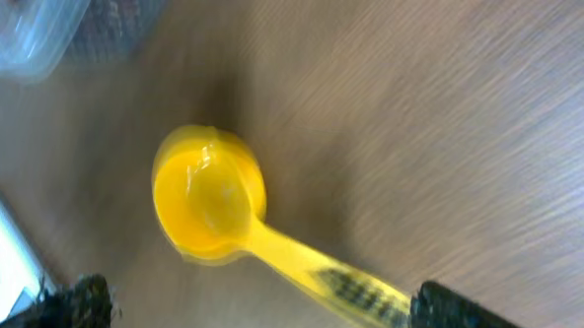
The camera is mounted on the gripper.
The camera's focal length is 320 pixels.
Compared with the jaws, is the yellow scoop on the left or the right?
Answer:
left
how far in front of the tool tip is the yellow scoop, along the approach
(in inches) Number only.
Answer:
3.9
